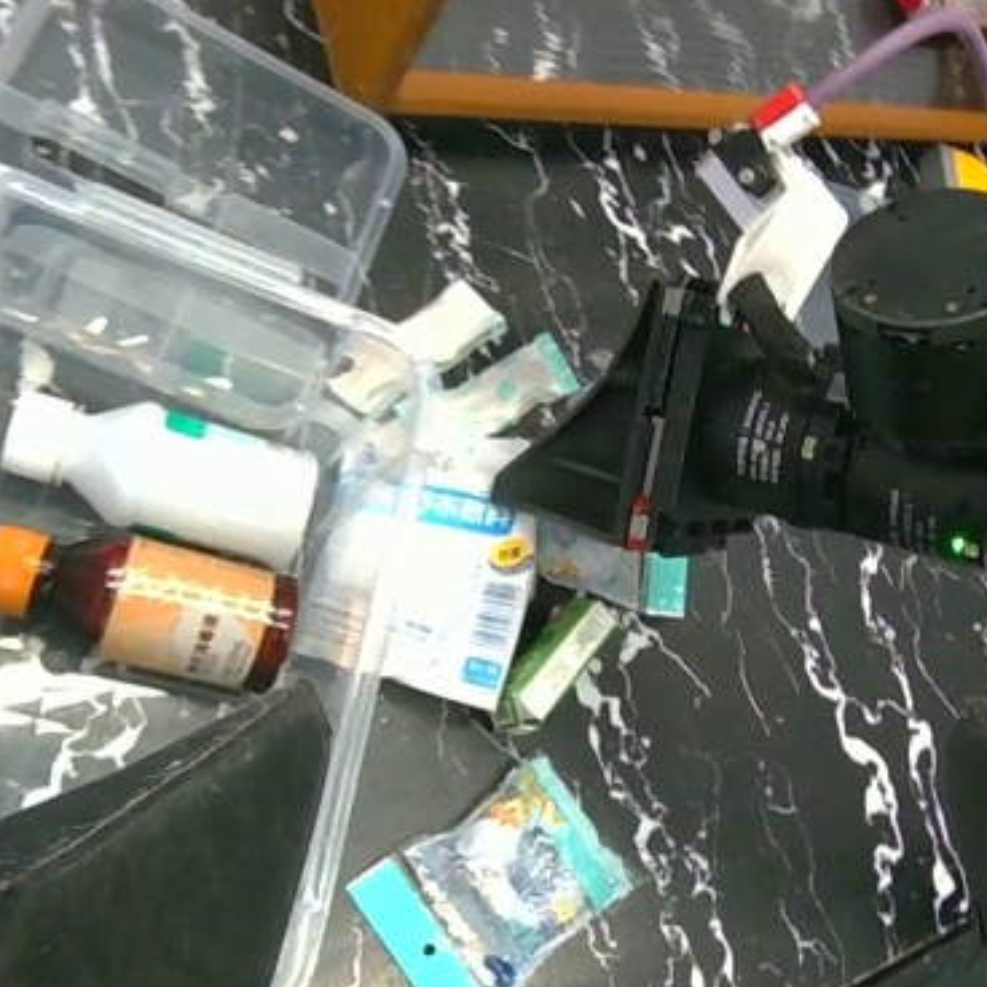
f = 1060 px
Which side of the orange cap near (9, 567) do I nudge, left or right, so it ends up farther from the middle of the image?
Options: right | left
right
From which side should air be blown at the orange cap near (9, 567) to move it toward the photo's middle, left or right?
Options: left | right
left
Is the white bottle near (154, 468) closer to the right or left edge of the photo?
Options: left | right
left
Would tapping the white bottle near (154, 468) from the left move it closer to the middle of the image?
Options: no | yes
yes
